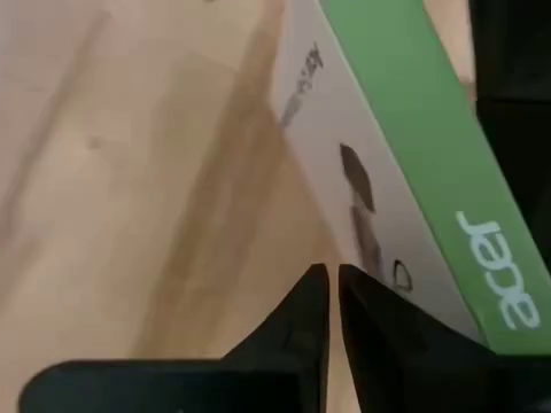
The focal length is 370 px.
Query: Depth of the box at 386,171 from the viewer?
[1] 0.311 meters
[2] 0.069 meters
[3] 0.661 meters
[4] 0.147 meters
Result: [2]
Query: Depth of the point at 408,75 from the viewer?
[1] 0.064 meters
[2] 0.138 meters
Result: [1]
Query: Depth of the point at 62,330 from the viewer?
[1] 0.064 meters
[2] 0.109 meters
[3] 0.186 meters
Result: [2]
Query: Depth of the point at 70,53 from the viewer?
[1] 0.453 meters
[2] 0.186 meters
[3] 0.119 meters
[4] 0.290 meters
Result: [3]
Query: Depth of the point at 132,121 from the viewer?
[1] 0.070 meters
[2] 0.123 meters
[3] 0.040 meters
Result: [2]
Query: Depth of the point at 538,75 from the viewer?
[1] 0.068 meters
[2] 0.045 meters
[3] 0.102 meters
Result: [1]
